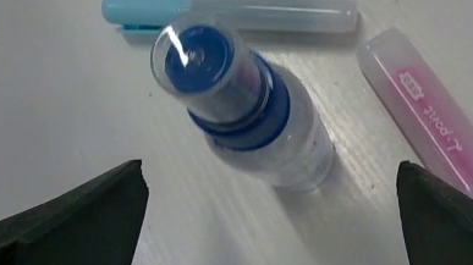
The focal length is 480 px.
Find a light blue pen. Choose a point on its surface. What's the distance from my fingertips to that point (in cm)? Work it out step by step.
Where the fingertips would meet: pixel (269, 174), depth ≈ 14.9 cm
Light blue pen: pixel (139, 12), depth ≈ 21.9 cm
Ahead = object depth - fingertip depth = 21.9 - 14.9 = 7.0 cm
Right of the fingertips ≈ -6.2 cm
Down from the fingertips ≈ -6.5 cm
Total distance = sqrt(ahead^2 + right^2 + down^2) = sqrt(7.0^2 + (-6.2)^2 + (-6.5)^2) = 11.4 cm
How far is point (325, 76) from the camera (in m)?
0.215
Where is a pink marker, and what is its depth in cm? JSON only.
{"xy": [444, 139], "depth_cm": 18.5}
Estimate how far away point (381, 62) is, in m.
0.201
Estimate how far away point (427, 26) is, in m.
0.212
